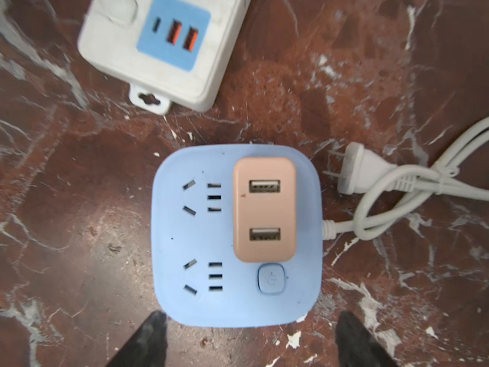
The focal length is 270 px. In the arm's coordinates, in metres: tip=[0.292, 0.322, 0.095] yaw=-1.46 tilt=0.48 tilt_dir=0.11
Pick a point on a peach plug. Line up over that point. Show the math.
Peach plug: pixel (264, 210)
Where the gripper would land: (245, 267)
Offset right in the picture ≈ 0.007 m
Offset up in the picture ≈ 0.036 m
Picture right, in the arm's axes = (cos(yaw), sin(yaw)) = (cos(-1.46), sin(-1.46)) = (0.111, -0.994)
Picture up, in the arm's axes = (-sin(yaw), cos(yaw)) = (0.994, 0.111)
Move = offset right × picture right + offset up × picture up = 0.007 × (0.111, -0.994) + 0.036 × (0.994, 0.111) = (0.037, -0.003) m
Target = tip + move = (0.292, 0.322) + (0.037, -0.003) = (0.329, 0.319) m
Length of the move = √(0.037² + (-0.003)²) = 0.037 m
Lined up to begin with (within 0.02 m)? 0.037 ≥ 0.02, so no
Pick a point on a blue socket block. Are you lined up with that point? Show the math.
Blue socket block: pixel (207, 236)
Where the gripper would land: (245, 267)
Offset right in the picture ≈ -0.022 m
Offset up in the picture ≈ 0.018 m
Picture right, in the arm's axes = (cos(yaw), sin(yaw)) = (cos(-1.46), sin(-1.46)) = (0.111, -0.994)
Picture up, in the arm's axes = (-sin(yaw), cos(yaw)) = (0.994, 0.111)
Move = offset right × picture right + offset up × picture up = -0.022 × (0.111, -0.994) + 0.018 × (0.994, 0.111) = (0.015, 0.024) m
Target = tip + move = (0.292, 0.322) + (0.015, 0.024) = (0.307, 0.346) m
Length of the move = √(0.015² + 0.024²) = 0.028 m
Lined up (within 0.02 m)? 0.028 ≥ 0.02, so no
